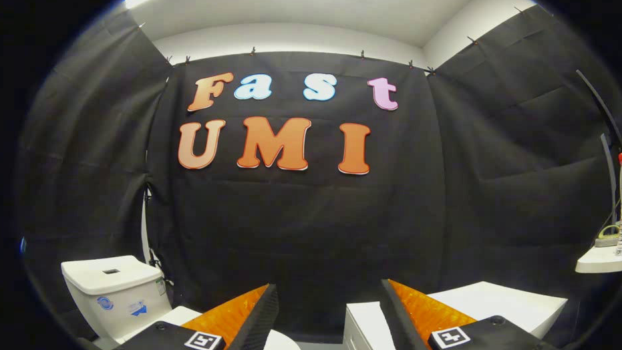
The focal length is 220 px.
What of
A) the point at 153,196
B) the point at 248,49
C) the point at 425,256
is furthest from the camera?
the point at 248,49

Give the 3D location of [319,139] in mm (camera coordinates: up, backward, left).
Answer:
(224, -1201, -42)

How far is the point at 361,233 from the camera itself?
1108 mm

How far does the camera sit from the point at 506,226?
0.706 metres

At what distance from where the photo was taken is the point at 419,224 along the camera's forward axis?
3.590ft

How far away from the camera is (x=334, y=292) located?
41.89 inches

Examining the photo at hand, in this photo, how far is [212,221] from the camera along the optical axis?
1176 mm

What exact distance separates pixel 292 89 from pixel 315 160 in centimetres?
55.9

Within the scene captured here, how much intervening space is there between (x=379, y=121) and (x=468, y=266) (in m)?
1.096

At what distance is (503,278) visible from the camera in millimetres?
642

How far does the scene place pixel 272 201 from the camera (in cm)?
115.9

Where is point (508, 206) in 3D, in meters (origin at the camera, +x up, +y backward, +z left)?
(-0.139, -0.716, -0.930)

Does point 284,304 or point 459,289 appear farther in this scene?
point 284,304

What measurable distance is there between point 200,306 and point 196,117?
1489mm

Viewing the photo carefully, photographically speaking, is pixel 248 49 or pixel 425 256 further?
pixel 248 49

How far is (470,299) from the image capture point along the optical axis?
38.5cm

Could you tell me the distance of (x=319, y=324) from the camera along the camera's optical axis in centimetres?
103.5

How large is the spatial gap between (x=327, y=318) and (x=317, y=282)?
0.298 meters

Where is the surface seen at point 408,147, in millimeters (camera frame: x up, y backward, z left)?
(192, -1177, -559)

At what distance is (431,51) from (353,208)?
1618mm

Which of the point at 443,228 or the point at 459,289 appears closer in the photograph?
the point at 459,289

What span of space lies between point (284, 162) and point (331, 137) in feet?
0.987

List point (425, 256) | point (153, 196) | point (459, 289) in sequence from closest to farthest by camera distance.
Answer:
point (459, 289), point (425, 256), point (153, 196)
